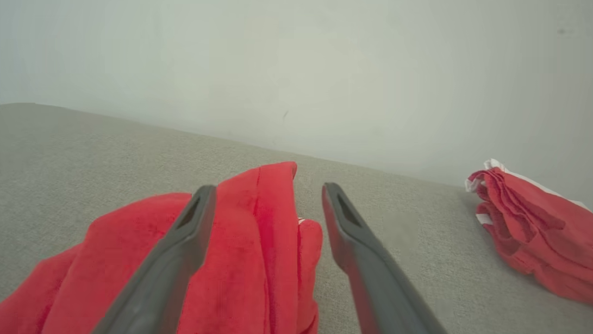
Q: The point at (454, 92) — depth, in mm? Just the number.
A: 452
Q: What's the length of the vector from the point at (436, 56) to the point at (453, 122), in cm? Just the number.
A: 11.5
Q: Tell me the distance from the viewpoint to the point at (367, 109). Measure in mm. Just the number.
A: 494
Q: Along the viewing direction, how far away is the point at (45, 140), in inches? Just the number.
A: 13.7
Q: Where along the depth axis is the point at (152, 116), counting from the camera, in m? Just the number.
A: 0.599
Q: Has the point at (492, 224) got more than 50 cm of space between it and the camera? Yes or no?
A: no
